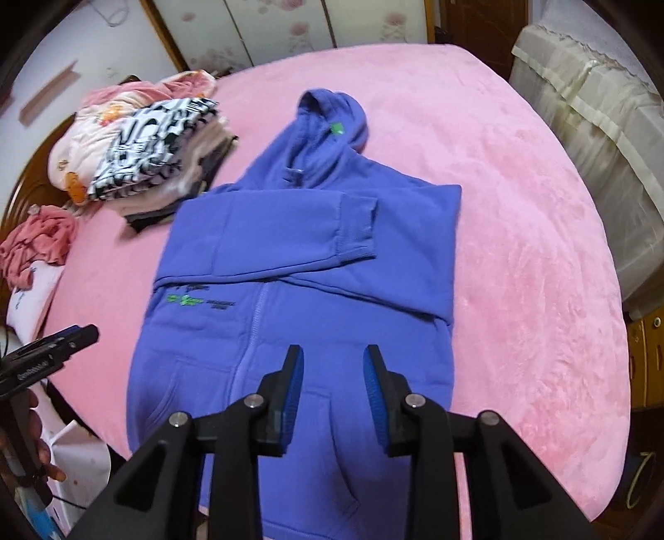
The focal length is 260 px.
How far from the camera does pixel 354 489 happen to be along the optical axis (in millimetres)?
202

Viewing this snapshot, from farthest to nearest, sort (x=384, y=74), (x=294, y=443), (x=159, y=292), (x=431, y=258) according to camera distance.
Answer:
(x=384, y=74) → (x=159, y=292) → (x=431, y=258) → (x=294, y=443)

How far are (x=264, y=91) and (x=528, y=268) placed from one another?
38.36 inches

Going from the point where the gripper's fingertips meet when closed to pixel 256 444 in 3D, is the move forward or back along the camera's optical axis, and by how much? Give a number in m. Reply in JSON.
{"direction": "back", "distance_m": 0.065}

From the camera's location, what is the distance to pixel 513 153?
1.142 feet

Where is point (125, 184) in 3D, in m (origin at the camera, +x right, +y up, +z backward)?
(-0.421, 0.207, -0.356)

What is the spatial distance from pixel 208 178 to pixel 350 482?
608mm

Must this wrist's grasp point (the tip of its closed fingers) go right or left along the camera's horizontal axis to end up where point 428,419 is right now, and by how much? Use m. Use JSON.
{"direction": "right", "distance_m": 0.029}

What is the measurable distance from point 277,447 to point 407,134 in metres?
0.517

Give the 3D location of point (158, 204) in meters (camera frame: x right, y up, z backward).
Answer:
(-0.369, 0.173, -0.428)

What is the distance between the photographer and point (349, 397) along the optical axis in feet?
0.817

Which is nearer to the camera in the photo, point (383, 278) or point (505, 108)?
point (383, 278)

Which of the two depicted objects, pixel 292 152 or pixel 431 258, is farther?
pixel 292 152

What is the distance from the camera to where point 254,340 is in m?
0.300

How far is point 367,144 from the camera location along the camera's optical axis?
0.421 meters

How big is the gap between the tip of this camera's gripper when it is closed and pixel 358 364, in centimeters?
14.6

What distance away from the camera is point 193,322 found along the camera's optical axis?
0.324 meters

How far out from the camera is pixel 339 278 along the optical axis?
310mm

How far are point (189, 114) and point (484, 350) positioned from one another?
66.5cm

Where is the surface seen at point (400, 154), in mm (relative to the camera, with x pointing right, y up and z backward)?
(119, 230, -392)

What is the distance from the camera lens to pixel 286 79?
731 millimetres

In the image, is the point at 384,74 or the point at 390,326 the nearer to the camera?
the point at 390,326

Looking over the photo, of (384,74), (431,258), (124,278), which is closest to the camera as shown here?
(431,258)

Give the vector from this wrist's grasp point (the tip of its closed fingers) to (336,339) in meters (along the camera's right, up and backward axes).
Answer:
(0.003, -0.023, -0.153)

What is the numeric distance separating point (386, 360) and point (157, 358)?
1.095ft

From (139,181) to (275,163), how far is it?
28.2 centimetres

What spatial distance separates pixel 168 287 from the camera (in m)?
0.359
